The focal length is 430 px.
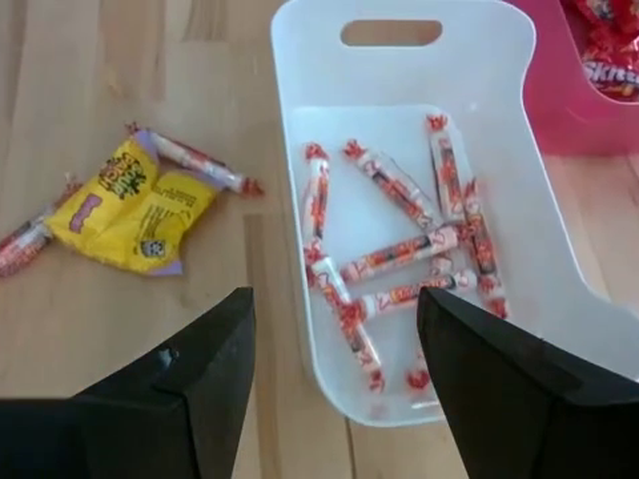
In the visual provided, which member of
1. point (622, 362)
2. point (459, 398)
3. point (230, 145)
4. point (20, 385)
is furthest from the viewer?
point (230, 145)

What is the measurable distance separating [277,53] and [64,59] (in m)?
0.16

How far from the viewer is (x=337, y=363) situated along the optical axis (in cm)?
22.2

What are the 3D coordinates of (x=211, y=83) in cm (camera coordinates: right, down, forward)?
(-7.0, -10.1, 27.7)

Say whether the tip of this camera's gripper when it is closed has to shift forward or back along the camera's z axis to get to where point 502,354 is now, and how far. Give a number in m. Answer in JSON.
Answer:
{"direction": "back", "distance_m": 0.038}

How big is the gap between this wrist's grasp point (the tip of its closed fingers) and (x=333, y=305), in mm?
114

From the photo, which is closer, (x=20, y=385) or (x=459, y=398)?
(x=459, y=398)

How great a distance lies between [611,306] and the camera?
7.39 inches

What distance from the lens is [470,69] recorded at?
258mm

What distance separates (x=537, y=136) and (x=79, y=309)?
29.6cm

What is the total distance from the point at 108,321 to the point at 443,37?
0.24 meters

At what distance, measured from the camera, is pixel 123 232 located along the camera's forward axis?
0.21 metres

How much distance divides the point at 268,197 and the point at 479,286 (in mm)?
130

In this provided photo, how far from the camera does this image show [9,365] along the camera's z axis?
0.20 metres

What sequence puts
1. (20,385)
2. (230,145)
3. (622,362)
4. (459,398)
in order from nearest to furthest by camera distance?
1. (459,398)
2. (622,362)
3. (20,385)
4. (230,145)

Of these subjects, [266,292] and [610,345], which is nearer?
[610,345]

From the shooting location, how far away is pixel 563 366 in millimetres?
67

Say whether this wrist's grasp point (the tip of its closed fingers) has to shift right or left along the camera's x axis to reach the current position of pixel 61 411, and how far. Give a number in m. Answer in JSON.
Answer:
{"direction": "left", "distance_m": 0.028}

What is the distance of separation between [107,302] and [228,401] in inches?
6.70

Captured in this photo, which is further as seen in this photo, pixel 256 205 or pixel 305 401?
pixel 256 205

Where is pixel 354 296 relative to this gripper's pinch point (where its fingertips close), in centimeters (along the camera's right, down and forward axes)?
(1.1, 1.3, 12.6)

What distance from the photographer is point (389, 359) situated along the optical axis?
0.23 m

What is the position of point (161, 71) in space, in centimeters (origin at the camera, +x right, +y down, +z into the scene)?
(-10.2, -10.9, 27.4)

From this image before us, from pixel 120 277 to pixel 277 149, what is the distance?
11.8 cm

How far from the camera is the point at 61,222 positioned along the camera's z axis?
21.3 centimetres

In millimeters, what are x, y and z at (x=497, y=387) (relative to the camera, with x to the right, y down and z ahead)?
(30, 25, 74)

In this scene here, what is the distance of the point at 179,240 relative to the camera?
226 mm
